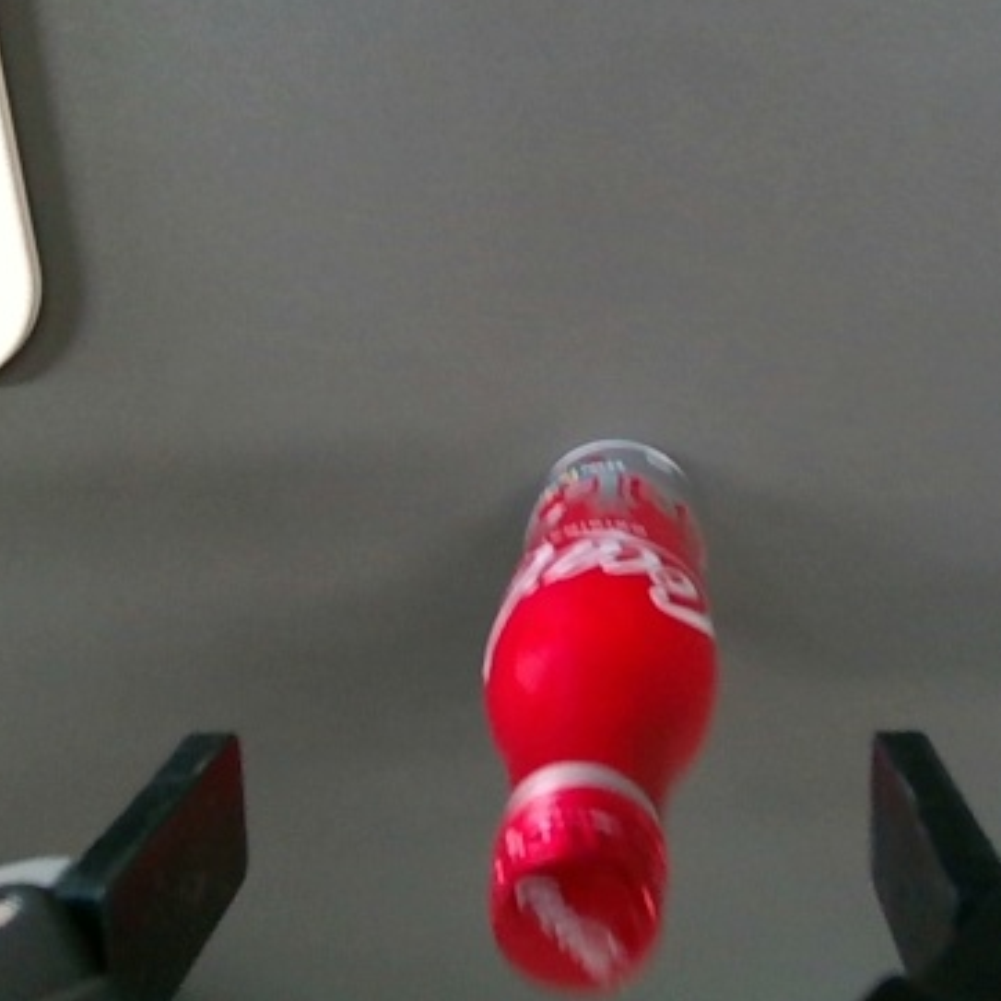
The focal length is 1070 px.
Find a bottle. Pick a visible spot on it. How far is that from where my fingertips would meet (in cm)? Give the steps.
Where the fingertips would meet: pixel (545, 752), depth: about 15.5 cm
Bottle: pixel (604, 648), depth: about 19.3 cm
Ahead = object depth - fingertip depth = 19.3 - 15.5 = 3.8 cm
Right of the fingertips: about 0.8 cm
Down from the fingertips: about -0.6 cm
Straight-line distance = sqrt(ahead^2 + right^2 + down^2) = sqrt(3.8^2 + 0.8^2 + (-0.6)^2) = 3.9 cm
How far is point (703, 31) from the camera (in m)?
0.298
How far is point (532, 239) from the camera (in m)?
0.310
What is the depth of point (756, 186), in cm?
30.7
